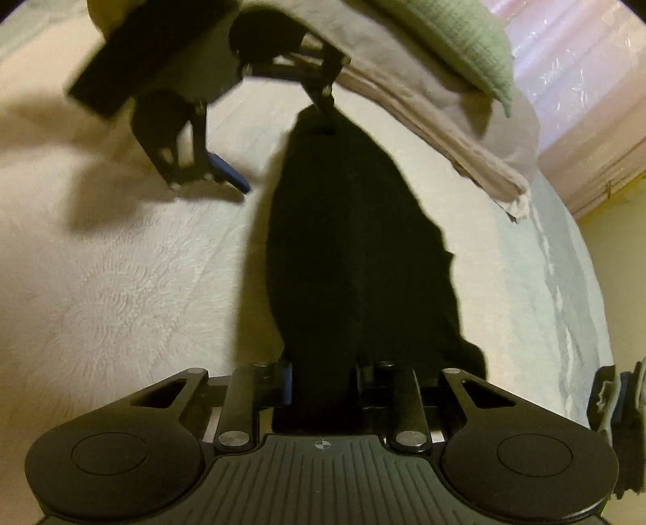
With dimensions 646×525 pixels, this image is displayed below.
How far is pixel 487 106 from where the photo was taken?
39.9 cm

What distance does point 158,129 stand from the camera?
133mm

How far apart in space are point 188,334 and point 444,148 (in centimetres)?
48.7

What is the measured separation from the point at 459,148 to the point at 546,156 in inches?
61.45

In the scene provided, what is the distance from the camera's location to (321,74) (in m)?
0.16

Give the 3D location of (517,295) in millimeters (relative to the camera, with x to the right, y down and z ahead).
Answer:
(306, 28, 387)

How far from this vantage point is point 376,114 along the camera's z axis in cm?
41.5

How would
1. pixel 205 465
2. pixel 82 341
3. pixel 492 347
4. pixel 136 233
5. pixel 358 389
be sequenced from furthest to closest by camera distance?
1. pixel 492 347
2. pixel 136 233
3. pixel 82 341
4. pixel 358 389
5. pixel 205 465

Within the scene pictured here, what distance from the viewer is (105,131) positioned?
0.20 meters

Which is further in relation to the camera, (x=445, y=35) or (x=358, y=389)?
(x=445, y=35)

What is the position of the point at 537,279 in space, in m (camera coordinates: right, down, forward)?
(0.413, 0.004, 0.454)

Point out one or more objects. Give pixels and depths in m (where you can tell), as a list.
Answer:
- green pillow (456,45): 0.328 m
- black garment (355,250)
- beige blanket (444,121): 0.413 m
- pink curtain (586,81)

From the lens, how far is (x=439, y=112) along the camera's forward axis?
40.6cm

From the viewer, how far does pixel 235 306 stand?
0.19 meters

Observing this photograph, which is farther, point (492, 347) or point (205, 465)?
point (492, 347)

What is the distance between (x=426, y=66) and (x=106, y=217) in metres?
0.48

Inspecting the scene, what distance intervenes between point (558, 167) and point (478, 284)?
1814 mm

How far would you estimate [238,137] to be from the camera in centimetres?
26.5
